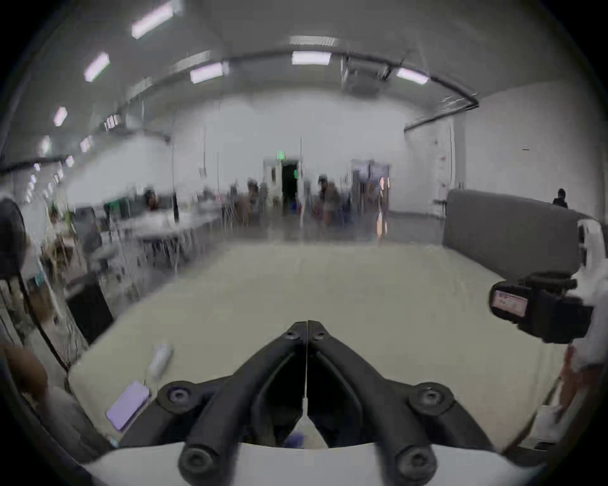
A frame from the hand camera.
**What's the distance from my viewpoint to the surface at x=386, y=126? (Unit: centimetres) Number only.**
589.1

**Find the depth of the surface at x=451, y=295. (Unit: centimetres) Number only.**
62.2

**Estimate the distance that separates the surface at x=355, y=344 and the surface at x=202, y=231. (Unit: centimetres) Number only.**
490.5

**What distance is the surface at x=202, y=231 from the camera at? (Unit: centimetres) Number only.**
437.2

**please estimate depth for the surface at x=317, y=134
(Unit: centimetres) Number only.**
612.3

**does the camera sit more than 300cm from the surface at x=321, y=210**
Yes.

